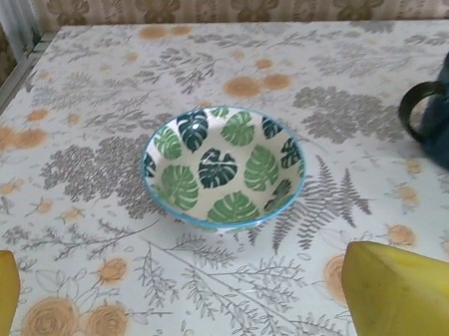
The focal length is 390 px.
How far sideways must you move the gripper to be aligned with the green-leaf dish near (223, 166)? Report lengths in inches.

Roughly 1.7 in to the right.

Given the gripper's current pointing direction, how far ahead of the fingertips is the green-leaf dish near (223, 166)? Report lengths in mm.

Something like 227 mm.

